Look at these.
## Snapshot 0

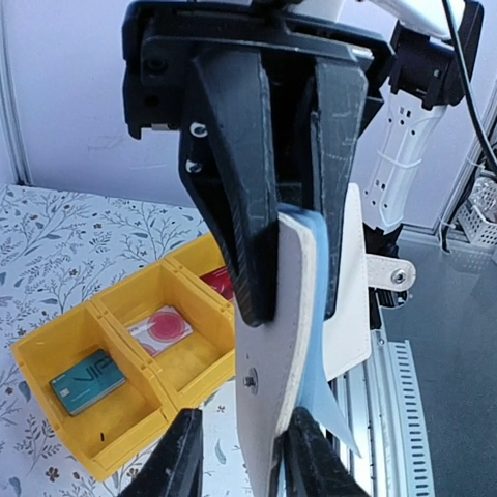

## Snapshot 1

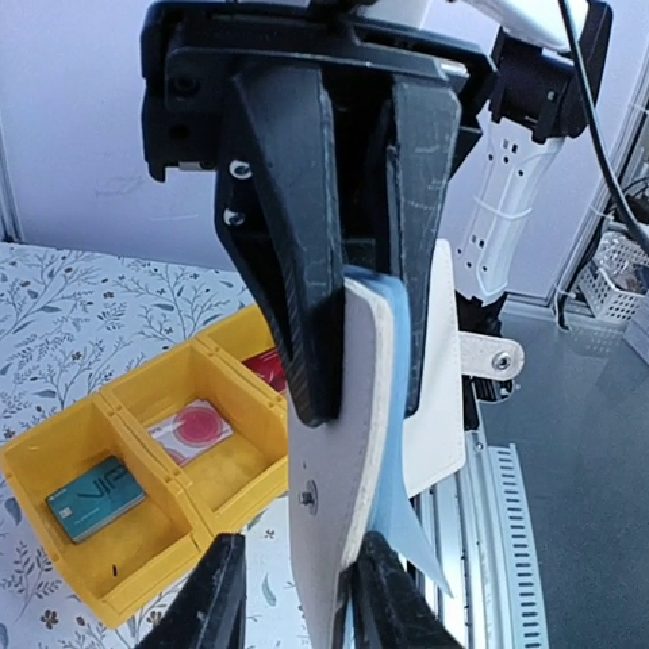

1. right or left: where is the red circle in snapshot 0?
Left.
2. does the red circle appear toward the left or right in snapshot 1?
Left.
